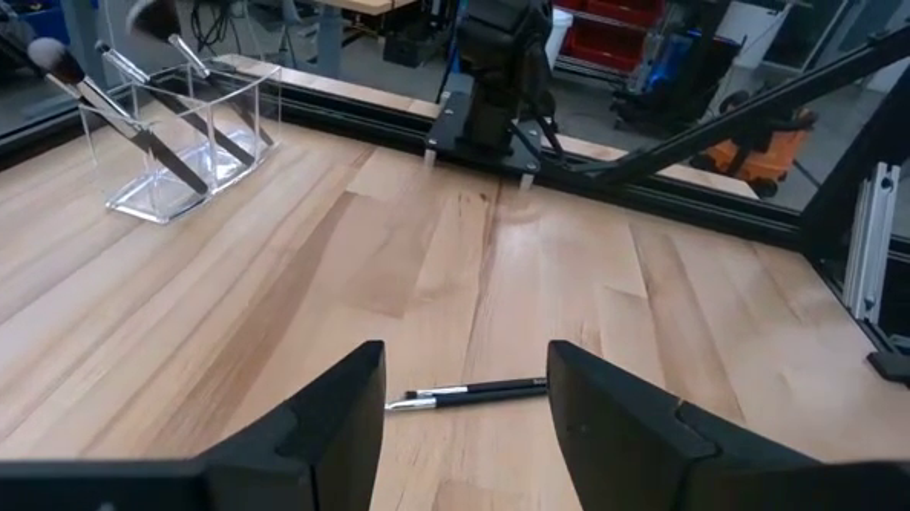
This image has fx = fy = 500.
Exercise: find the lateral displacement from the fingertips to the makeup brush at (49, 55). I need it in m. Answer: Maybe 0.235 m to the left.
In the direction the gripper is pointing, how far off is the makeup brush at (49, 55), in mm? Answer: Estimated 224 mm.
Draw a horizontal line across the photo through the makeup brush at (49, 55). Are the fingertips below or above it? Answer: The fingertips appear below the makeup brush at (49, 55) in the photo.
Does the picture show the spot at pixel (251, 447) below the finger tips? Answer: Yes.
